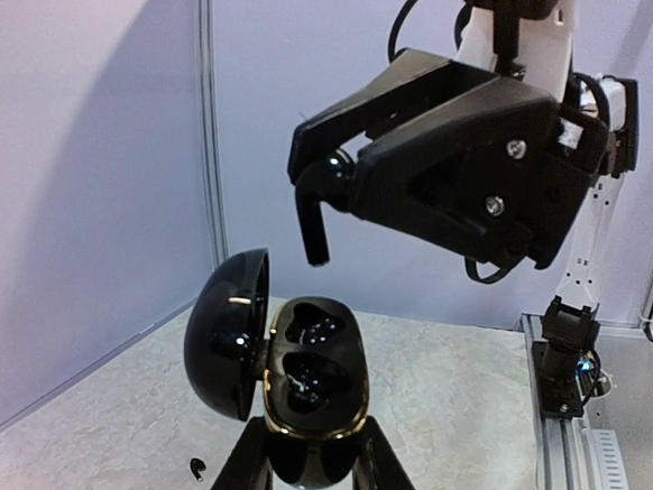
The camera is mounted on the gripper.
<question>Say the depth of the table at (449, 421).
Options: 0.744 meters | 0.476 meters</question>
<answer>0.476 meters</answer>
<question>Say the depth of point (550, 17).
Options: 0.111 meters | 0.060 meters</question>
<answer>0.111 meters</answer>
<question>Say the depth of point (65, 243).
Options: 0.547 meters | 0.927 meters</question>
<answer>0.547 meters</answer>
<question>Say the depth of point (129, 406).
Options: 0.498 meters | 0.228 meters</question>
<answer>0.498 meters</answer>
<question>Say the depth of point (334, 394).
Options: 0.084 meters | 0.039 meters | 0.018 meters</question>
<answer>0.084 meters</answer>
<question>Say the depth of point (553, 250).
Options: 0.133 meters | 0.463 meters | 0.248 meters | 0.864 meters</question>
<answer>0.133 meters</answer>
